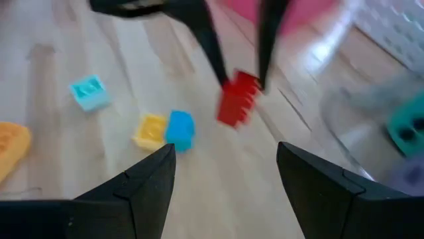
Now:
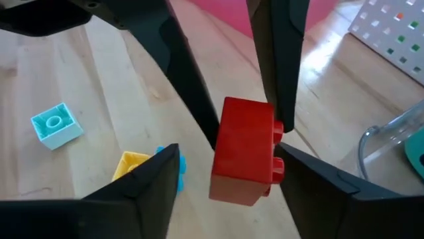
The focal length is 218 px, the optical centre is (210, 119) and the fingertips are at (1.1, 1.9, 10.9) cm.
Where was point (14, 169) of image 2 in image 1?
[57, 125]
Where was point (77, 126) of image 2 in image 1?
[107, 93]
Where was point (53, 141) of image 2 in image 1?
[88, 103]
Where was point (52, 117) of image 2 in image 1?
[86, 85]
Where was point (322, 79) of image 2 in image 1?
[322, 67]
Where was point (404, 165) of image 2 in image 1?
[383, 137]
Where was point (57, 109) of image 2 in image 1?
[91, 79]
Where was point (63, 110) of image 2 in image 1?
[96, 80]
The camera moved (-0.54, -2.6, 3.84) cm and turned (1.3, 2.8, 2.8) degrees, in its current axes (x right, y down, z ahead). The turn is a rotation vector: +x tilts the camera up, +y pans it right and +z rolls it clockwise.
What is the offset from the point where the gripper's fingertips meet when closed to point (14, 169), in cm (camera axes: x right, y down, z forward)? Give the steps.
Same point in image 1: (57, 125)
Lens distortion: small
Without the rotation = (57, 125) rotated by (-1.3, -2.8, -2.8) degrees = (41, 138)
Disparity in y = 138 − 169 = -31 px
Pixels from centre = 138 − 119 = 19 px
Depth = (focal length × move down − pixels from centre × move ahead) / disparity = (218 × (-2.6) − 19 × 3.84) / (-31) = (-566.8 − 72.96) / (-31) = -639.76 / (-31) = 20.6 cm
Right of the camera ≈ -18.8 cm
Down from the camera ≈ 4.8 cm
From the fingertips = (right, down, depth) − fingertips = (-18.8, 4.8, 20.6) − (1.1, 1.9, 10.9) = (-19.9, 2.9, 9.7) cm
If I closed now, would that point be between the fingertips? no
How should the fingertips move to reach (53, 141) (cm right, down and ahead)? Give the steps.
Same point in image 1: (88, 103)
Lens distortion: small
Without the rotation = (88, 103) rotated by (-1.3, -2.8, -2.8) degrees = (73, 114)
Disparity in y = 114 − 141 = -27 px
Pixels from centre = 114 − 119 = -5 px
Depth = (focal length × move down − pixels from centre × move ahead) / disparity = (218 × (-2.6) − (-5) × 3.84) / (-27) = (-566.8 − (-19.2)) / (-27) = -547.6 / (-27) = 20.3 cm
Right of the camera ≈ -14.9 cm
Down from the camera ≈ 2.1 cm
From the fingertips = (right, down, depth) − fingertips = (-14.9, 2.1, 20.3) − (1.1, 1.9, 10.9) = (-16.0, 0.2, 9.4) cm
If I closed now, would that point be between the fingertips? no
